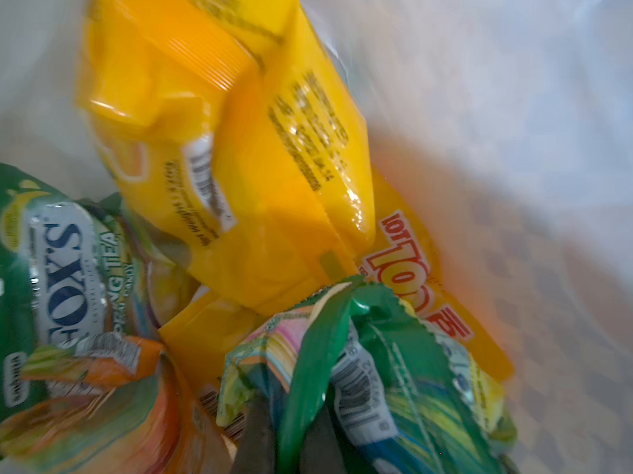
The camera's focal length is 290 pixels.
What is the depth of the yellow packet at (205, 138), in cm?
10.9
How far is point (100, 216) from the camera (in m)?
0.173
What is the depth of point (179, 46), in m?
0.086
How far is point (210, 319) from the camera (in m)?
0.157
